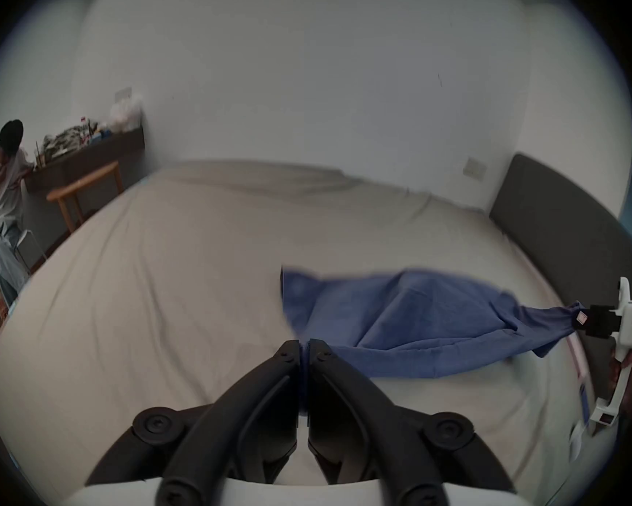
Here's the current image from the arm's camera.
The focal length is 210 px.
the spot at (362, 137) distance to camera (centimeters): 89.2
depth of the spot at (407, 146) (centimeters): 89.9
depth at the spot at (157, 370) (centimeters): 21.0
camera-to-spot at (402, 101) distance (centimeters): 76.2
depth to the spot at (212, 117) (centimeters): 82.8
